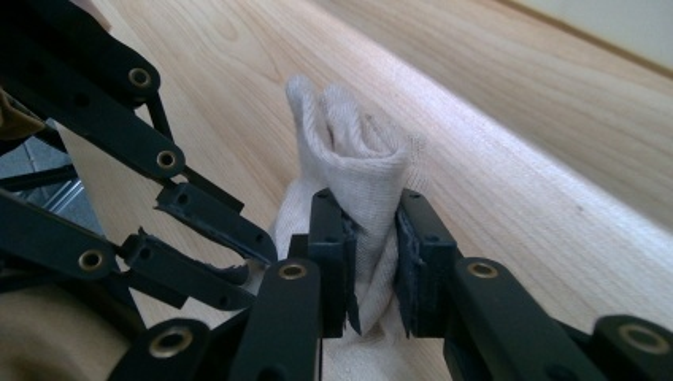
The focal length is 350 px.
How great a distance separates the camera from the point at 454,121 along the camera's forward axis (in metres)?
0.135

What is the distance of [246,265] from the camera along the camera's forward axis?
0.328 feet

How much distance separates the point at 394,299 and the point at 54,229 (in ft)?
0.282

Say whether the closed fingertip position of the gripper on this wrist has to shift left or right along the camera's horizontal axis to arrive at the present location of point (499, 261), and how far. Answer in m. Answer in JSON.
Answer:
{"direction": "right", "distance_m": 0.046}

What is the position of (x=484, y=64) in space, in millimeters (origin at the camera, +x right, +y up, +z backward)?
(61, 52, -139)

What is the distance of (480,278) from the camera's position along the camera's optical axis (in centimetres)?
6.5

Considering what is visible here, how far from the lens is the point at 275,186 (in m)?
0.155

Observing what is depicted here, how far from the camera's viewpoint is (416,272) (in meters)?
0.074

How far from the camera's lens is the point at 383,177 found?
0.274 ft

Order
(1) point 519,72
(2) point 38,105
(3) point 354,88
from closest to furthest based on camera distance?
1. (2) point 38,105
2. (1) point 519,72
3. (3) point 354,88

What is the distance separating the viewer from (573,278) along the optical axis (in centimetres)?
10.6

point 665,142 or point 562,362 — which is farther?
point 665,142

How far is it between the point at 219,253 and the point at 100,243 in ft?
0.236

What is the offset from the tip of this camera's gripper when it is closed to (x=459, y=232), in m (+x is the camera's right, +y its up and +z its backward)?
(0.035, -0.006, -0.009)

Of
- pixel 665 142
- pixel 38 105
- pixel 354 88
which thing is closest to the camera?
pixel 38 105

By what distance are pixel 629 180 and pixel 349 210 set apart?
94 mm

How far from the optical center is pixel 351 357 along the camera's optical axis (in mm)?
116

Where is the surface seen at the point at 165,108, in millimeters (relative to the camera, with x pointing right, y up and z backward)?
(-97, 48, -197)

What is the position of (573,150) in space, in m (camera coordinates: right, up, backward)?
(0.082, 0.014, -0.118)

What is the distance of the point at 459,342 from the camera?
68mm

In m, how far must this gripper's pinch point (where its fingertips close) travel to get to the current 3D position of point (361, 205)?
0.027

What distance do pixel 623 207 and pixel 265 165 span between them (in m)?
0.135

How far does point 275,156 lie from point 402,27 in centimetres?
8.3

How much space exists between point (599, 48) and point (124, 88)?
0.157 meters

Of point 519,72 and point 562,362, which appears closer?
point 562,362

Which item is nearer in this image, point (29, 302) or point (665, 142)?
point (665, 142)

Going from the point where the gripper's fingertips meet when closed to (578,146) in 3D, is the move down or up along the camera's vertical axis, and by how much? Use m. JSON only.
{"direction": "up", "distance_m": 0.024}
